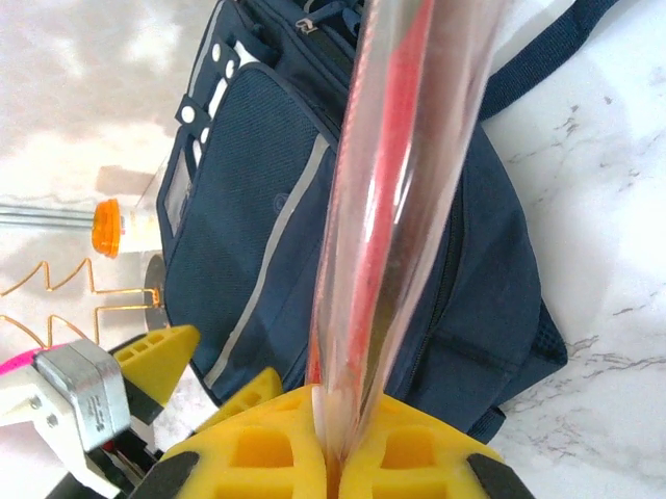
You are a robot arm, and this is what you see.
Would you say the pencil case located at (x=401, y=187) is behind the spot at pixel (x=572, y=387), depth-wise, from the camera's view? No.
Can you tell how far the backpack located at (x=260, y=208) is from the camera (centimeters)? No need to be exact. Around 27 centimeters.
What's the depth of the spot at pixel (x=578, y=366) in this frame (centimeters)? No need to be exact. Close to 22 centimeters.
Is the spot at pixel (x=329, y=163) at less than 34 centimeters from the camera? Yes.
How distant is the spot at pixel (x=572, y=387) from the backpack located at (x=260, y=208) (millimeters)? The distance is about 212 millimeters.
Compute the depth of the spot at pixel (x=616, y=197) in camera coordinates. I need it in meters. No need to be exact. The camera is 0.20 meters from the spot at pixel (x=616, y=197).
